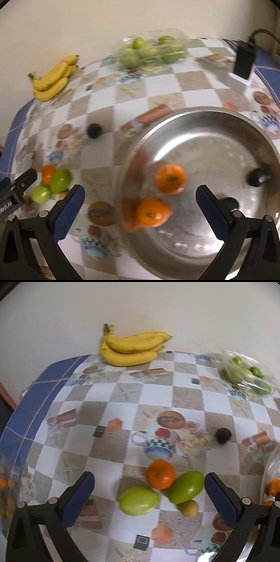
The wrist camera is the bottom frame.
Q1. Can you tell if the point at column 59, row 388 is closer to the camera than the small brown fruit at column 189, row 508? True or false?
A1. false

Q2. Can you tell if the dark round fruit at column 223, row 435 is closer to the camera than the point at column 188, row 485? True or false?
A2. false

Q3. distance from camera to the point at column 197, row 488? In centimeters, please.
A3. 14.1 centimeters from the camera.

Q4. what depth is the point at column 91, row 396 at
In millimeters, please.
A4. 297 millimeters.

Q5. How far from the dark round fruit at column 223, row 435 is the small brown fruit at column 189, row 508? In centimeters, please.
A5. Around 12.8 centimeters.

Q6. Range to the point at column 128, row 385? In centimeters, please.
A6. I'd say 30.1 centimeters.

